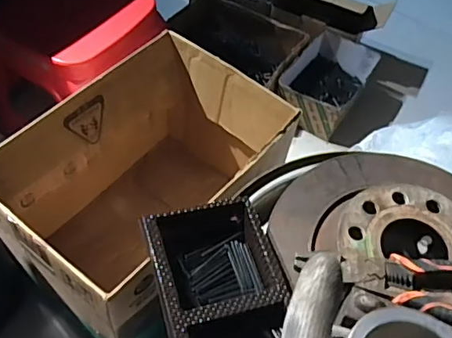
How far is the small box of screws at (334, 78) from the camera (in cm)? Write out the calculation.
Endpoints: (360, 43), (305, 130)
Real size ≈ 22.3 cm
Size in pixels = √((360 − 305)² + (130 − 43)²) = 103 px
Focal length ≈ 510 px
Distance from the camera = focal length × real size ÷ size in pixels = 510 × 22.3 ÷ 103 = 110.4 cm
